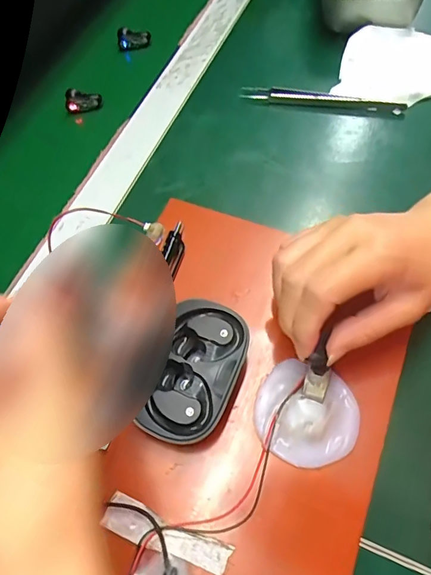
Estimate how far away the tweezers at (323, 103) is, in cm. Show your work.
Edges: (240, 93), (407, 108)
Physical size across the line of sight ≈ 15.9 cm
Size in pixels = √((407 - 240)² + (108 - 93)²) = 168 px
Focal length ≈ 450 px
Distance = focal length · physical size / size in pixels = 450 · 15.9 / 168 = 42.6 cm
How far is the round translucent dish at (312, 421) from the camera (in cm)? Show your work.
Edges: (301, 361), (301, 468)
Physical size across the line of sight ≈ 6.5 cm
Size in pixels = 468 - 361 = 107 px
Distance = focal length · physical size / size in pixels = 450 · 6.5 / 107 = 27.3 cm
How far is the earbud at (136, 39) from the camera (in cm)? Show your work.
Edges: (117, 39), (151, 39)
Physical size across the line of sight ≈ 3.6 cm
Size in pixels = 151 - 117 = 34 px
Distance = focal length · physical size / size in pixels = 450 · 3.6 / 34 = 47.6 cm
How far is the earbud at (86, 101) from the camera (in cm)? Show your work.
Edges: (65, 101), (102, 101)
Physical size across the line of sight ≈ 3.7 cm
Size in pixels = 102 - 65 = 37 px
Distance = focal length · physical size / size in pixels = 450 · 3.7 / 37 = 45.0 cm
